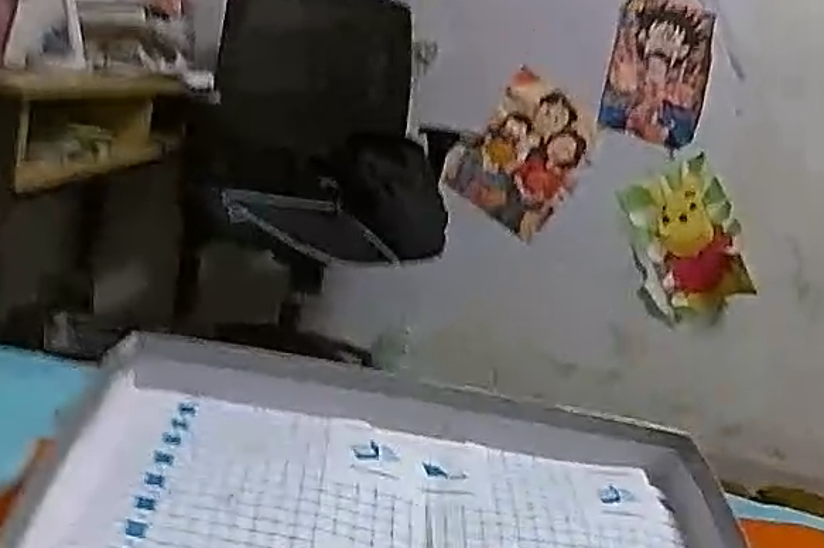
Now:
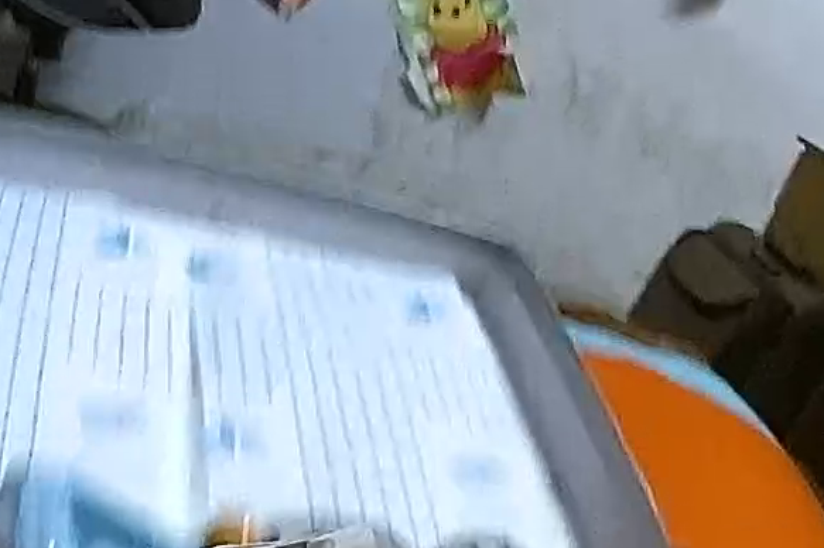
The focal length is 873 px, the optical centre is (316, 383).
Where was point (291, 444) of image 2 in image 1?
out of view
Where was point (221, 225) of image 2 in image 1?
[451, 433]
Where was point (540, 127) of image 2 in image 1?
[771, 322]
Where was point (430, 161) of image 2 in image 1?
[671, 367]
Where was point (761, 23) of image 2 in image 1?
out of view
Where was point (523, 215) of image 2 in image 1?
[765, 411]
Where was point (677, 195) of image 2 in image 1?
out of view
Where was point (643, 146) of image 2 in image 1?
out of view
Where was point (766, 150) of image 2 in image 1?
out of view
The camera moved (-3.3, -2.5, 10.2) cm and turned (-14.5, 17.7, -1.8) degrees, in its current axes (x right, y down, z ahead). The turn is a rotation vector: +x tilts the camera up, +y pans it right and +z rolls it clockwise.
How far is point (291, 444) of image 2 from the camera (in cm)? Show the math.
In image 1: out of view, so can't triangulate
Depth by eye ≈ 31.0 cm
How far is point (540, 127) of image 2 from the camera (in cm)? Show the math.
In image 1: (771, 322)
Lens distortion: too large to triangulate
Depth by eye ≈ 210.1 cm
